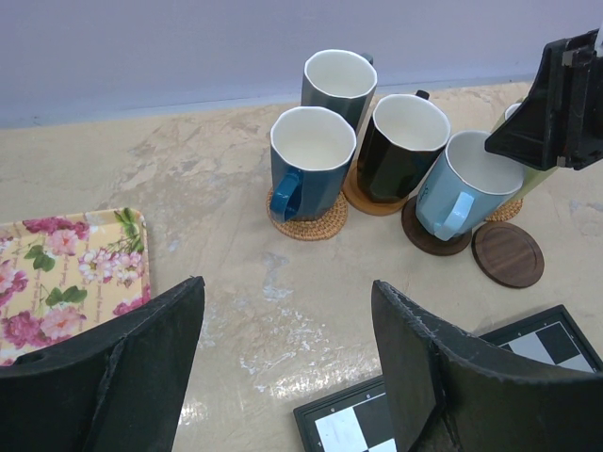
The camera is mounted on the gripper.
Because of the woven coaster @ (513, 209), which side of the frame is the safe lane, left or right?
left

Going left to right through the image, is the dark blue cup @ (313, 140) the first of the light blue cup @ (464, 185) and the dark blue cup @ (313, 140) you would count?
yes

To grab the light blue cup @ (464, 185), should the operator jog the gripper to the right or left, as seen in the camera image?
right

